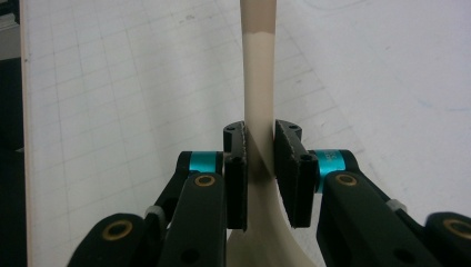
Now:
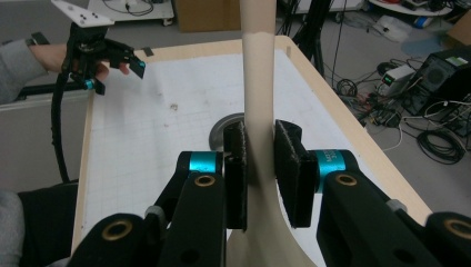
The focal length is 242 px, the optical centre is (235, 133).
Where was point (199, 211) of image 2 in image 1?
on the gripper
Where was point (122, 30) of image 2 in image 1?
out of view
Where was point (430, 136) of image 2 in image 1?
out of view
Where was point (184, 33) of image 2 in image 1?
out of view
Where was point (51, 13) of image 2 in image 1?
out of view
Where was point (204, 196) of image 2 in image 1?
on the gripper
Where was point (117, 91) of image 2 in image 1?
out of view
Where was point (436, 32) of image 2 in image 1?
out of view
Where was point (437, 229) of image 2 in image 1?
on the gripper
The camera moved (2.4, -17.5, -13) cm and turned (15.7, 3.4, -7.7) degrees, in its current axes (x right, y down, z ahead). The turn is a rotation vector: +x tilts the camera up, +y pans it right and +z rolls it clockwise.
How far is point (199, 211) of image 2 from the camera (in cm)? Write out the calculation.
Same point in image 1: it moves with the camera, so can't triangulate
Depth ≈ 5.6 cm
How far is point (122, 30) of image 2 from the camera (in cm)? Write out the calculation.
Same point in image 1: out of view, so can't triangulate
Depth ≈ 187.0 cm
